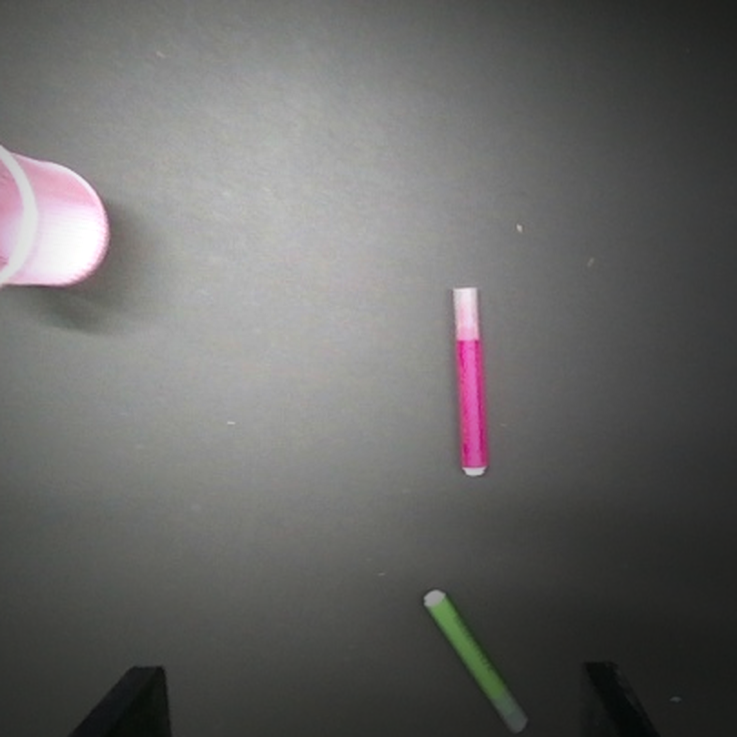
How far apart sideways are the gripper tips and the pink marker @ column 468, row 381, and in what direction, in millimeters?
Right 42 mm.
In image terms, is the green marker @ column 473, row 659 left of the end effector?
No.
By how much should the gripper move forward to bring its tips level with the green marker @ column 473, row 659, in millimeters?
364 mm.
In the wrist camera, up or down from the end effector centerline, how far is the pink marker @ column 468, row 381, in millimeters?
Up 77 mm.
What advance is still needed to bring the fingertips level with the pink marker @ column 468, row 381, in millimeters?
340 mm.
